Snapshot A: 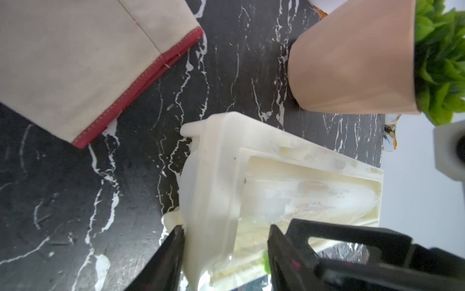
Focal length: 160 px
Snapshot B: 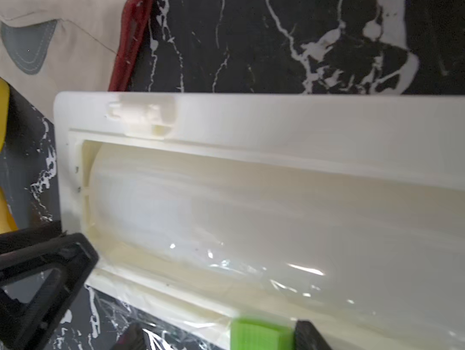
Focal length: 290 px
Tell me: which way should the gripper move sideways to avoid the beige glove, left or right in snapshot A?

right

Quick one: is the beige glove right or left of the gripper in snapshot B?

left

